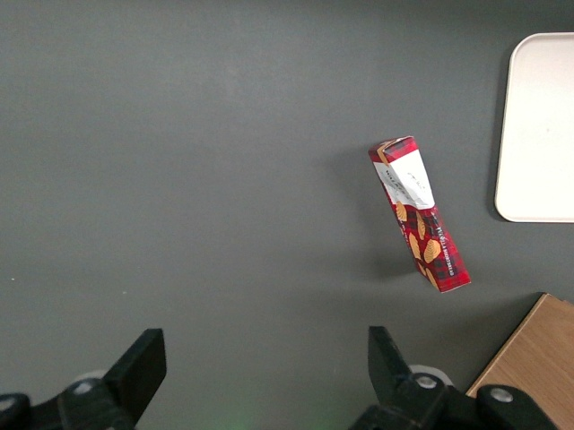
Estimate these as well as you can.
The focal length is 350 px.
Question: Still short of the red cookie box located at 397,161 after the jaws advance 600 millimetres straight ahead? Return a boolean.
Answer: false

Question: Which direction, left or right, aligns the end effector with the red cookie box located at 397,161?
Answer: right

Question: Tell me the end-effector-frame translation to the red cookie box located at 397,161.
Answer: 147 millimetres right, 78 millimetres up and 279 millimetres forward

